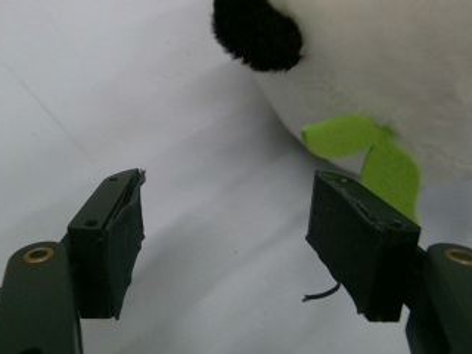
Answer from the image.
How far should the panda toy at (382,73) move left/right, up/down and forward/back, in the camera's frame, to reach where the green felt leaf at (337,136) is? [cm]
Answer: 1.1 centimeters to the left, 1.9 centimeters down, 0.8 centimeters forward
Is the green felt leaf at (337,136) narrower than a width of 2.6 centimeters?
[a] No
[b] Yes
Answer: [b] Yes
